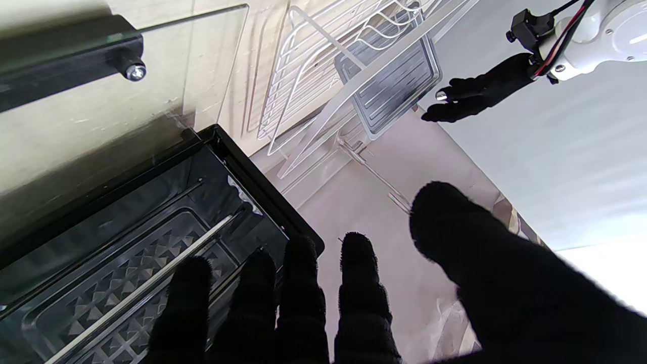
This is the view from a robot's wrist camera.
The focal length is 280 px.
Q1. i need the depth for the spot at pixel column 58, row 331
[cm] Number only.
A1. 29.3

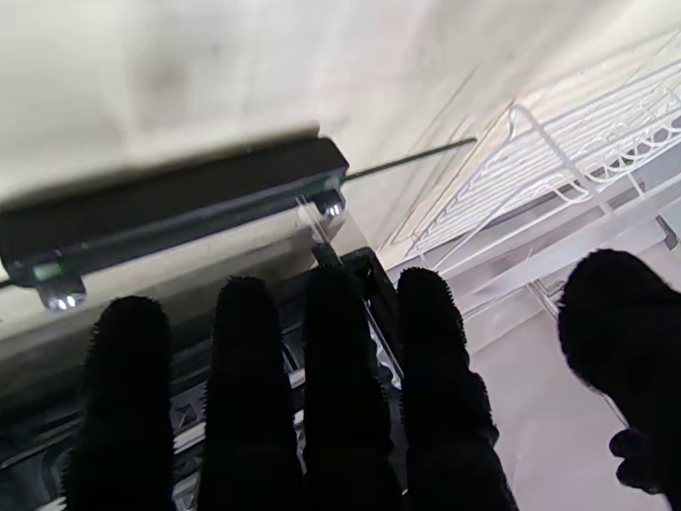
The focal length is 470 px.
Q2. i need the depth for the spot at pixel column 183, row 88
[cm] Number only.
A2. 14.1

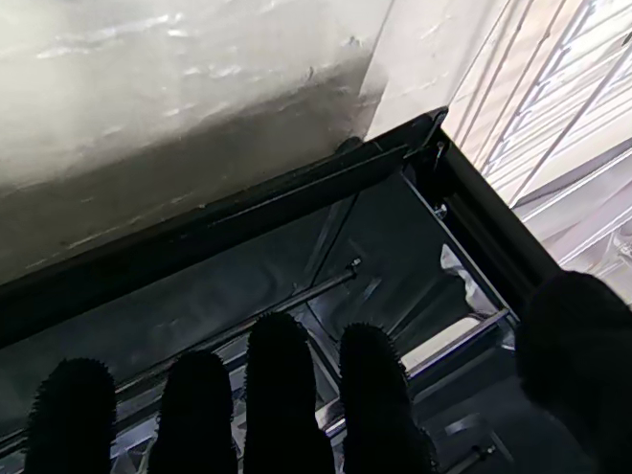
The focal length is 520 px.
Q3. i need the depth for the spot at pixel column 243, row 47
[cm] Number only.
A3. 16.7

